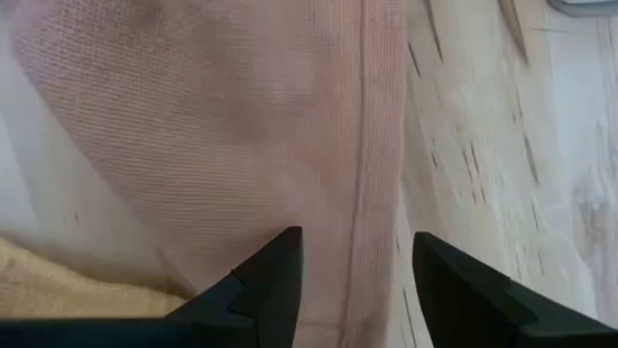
Question: Which of pixel (60, 168) and pixel (571, 256) is the camera farther from?
Answer: pixel (571, 256)

Question: Camera-to-pixel (551, 290) range?
Answer: 17.5 centimeters

Question: Find the real distance, not the image one, between pixel (515, 175) and pixel (525, 101).
Answer: 3.5 centimeters

Question: please estimate depth for pixel (284, 299)
Answer: 7.7 centimeters

Question: Which is at less depth: pixel (175, 253) or pixel (525, 101)?
Answer: pixel (175, 253)

